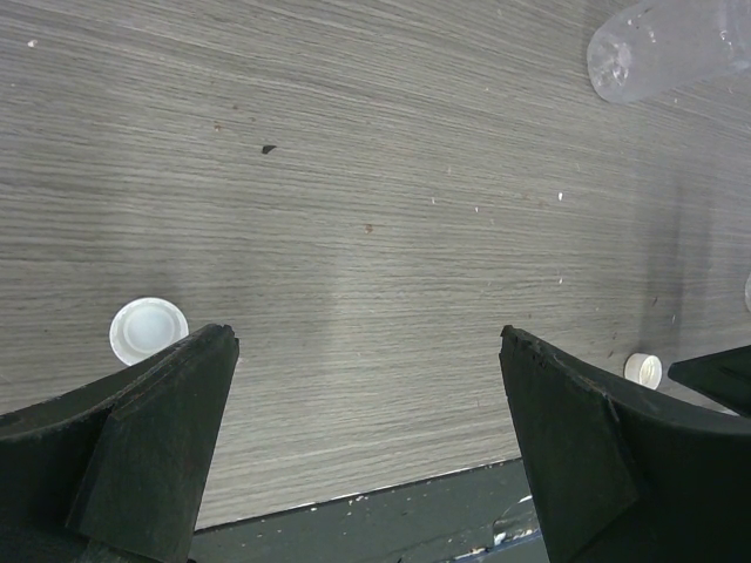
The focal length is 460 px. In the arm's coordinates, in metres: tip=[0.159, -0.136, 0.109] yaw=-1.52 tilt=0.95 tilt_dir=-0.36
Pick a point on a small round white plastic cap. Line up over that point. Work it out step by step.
Small round white plastic cap: at (149, 323)
Going straight down, the gripper lands at: (274, 314)
Gap right in the image ≈ -0.058 m
Gap up in the image ≈ 0.000 m
Image right, in the arm's axes = (cos(yaw), sin(yaw)) = (cos(-1.52), sin(-1.52)) = (0.051, -0.999)
Image up, in the arm's axes = (-sin(yaw), cos(yaw)) = (0.999, 0.051)
Move = gap right × image right + gap up × image up = -0.058 × (0.051, -0.999) + 0.000 × (0.999, 0.051) = (-0.003, 0.058) m
Target = tip + move = (0.159, -0.136) + (-0.003, 0.058) = (0.156, -0.078) m
Distance to move = √((-0.003)² + 0.058²) = 0.058 m
Lined up before the move (within 0.02 m)? 0.058 ≥ 0.02, so no
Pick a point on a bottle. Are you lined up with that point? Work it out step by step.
Bottle: at (661, 46)
Going straight down, the gripper lands at: (274, 314)
Gap right in the image ≈ 0.245 m
Gap up in the image ≈ 0.169 m
Image right, in the arm's axes = (cos(yaw), sin(yaw)) = (cos(-1.52), sin(-1.52)) = (0.051, -0.999)
Image up, in the arm's axes = (-sin(yaw), cos(yaw)) = (0.999, 0.051)
Move = gap right × image right + gap up × image up = 0.245 × (0.051, -0.999) + 0.169 × (0.999, 0.051) = (0.181, -0.236) m
Target = tip + move = (0.159, -0.136) + (0.181, -0.236) = (0.340, -0.372) m
Distance to move = √(0.181² + (-0.236)²) = 0.297 m
Lined up (within 0.02 m)? 0.297 ≥ 0.02, so no
